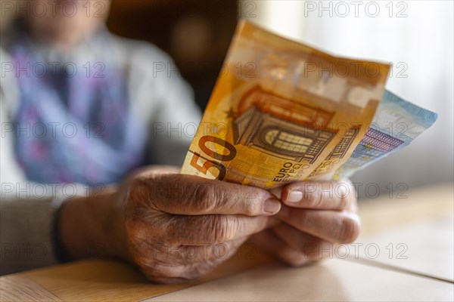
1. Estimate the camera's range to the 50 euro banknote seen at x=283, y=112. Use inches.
12.7 in
